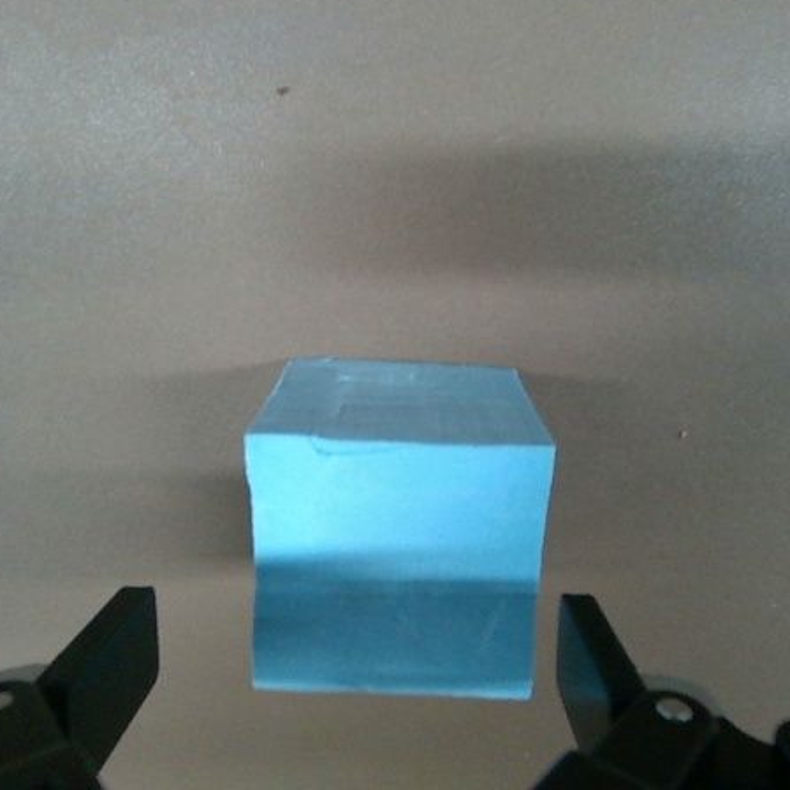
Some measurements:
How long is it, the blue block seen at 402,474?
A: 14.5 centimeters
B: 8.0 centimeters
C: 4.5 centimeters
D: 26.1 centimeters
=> B
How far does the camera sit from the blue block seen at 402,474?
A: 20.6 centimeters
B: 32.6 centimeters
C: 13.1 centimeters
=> C
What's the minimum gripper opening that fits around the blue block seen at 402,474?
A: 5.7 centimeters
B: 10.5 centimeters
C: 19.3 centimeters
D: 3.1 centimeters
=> A
